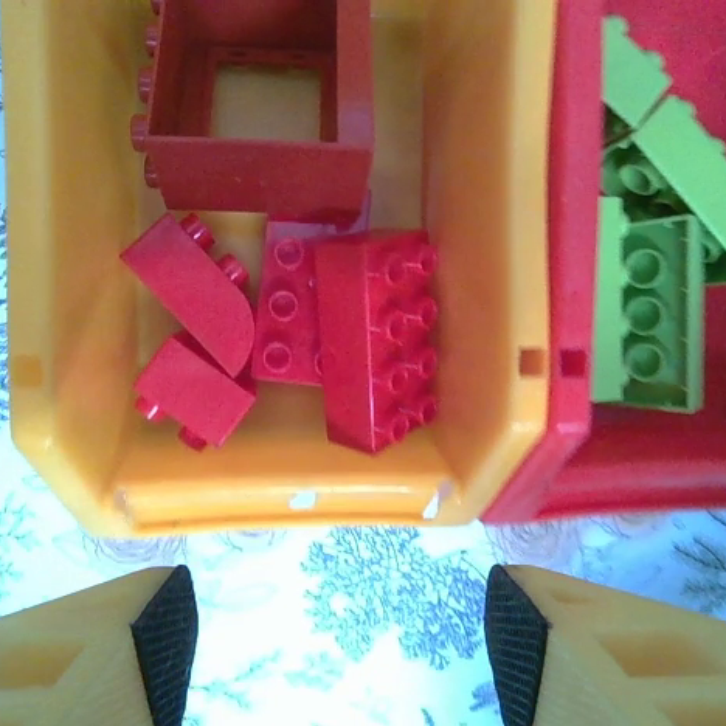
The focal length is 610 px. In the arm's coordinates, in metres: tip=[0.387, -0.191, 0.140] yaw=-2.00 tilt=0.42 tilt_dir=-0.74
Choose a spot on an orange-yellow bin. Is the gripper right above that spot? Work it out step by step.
Orange-yellow bin: at (278, 503)
Going straight down, the gripper lands at: (301, 478)
Error right in the picture ≈ -0.007 m
Error up in the picture ≈ -0.007 m
Picture right, in the arm's axes = (cos(yaw), sin(yaw)) = (cos(-2.00), sin(-2.00)) = (-0.416, -0.909)
Picture up, in the arm's axes = (-sin(yaw), cos(yaw)) = (0.909, -0.416)
Move = error right × picture right + error up × picture up = -0.007 × (-0.416, -0.909) + (-0.007) × (0.909, -0.416) = (-0.003, 0.009) m
Goal = tip + move = (0.387, -0.191) + (-0.003, 0.009) = (0.384, -0.182) m
Length of the move = √((-0.003)² + 0.009²) = 0.009 m
Lined up (within 0.02 m)? 0.009 < 0.02, so yes
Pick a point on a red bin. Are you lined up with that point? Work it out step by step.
Red bin: at (635, 464)
Going straight down, the gripper lands at: (301, 478)
Error right in the picture ≈ 0.102 m
Error up in the picture ≈ 0.000 m
Picture right, in the arm's axes = (cos(yaw), sin(yaw)) = (cos(-2.00), sin(-2.00)) = (-0.416, -0.909)
Picture up, in the arm's axes = (-sin(yaw), cos(yaw)) = (0.909, -0.416)
Move = error right × picture right + error up × picture up = 0.102 × (-0.416, -0.909) + 0.000 × (0.909, -0.416) = (-0.042, -0.093) m
Goal = tip + move = (0.387, -0.191) + (-0.042, -0.093) = (0.345, -0.284) m
Length of the move = √((-0.042)² + (-0.093)²) = 0.102 m
Lined up (within 0.02 m)? 0.102 ≥ 0.02, so no
